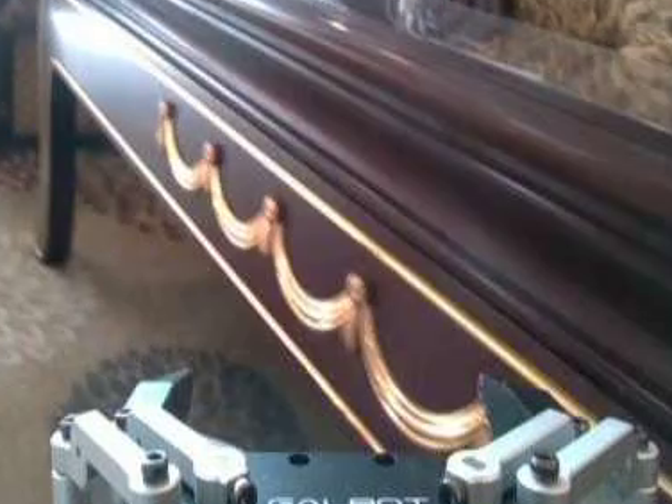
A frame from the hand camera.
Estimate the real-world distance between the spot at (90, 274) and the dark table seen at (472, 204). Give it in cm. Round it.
Approx. 98 cm

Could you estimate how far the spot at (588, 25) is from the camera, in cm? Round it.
Approx. 202 cm

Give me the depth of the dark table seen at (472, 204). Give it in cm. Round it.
Approx. 30 cm

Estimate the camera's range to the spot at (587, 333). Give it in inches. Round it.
Approx. 11 in

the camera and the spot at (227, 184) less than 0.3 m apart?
No

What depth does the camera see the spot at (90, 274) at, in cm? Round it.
Approx. 111 cm

